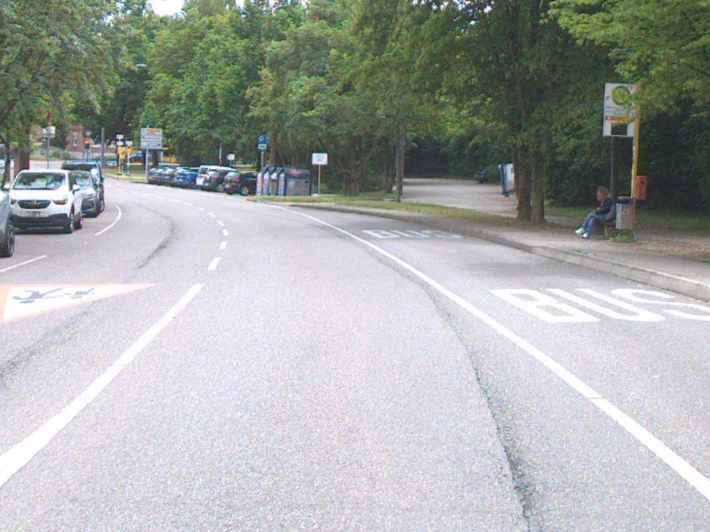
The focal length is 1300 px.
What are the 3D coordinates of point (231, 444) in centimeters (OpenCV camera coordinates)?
(-72, 98, 765)

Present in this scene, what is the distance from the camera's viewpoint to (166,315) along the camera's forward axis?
46.5 feet

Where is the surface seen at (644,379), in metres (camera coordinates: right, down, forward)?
(2.22, 0.83, 10.02)

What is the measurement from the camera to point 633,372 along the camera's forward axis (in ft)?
33.4

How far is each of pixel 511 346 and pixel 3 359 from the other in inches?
173

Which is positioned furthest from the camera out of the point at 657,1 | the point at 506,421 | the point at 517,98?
the point at 517,98

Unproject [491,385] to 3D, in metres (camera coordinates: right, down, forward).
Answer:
(1.01, 0.84, 9.64)

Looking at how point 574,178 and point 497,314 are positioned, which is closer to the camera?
point 497,314

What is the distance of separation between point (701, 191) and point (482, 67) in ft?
37.9

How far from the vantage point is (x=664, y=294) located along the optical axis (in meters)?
16.8

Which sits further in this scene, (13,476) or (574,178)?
(574,178)

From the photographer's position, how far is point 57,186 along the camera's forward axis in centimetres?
3364

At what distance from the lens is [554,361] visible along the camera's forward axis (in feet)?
35.5

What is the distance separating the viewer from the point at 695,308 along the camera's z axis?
1502 cm

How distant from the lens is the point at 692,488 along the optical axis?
657cm

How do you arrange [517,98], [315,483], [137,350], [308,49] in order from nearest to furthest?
[315,483], [137,350], [517,98], [308,49]

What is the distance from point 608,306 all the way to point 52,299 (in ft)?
21.7

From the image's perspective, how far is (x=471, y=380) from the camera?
9.84m

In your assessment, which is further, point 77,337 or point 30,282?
point 30,282

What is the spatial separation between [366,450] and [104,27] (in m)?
33.5

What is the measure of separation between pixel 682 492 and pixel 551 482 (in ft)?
2.14

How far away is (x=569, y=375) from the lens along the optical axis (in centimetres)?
1007

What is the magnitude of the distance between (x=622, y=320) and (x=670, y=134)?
36679mm
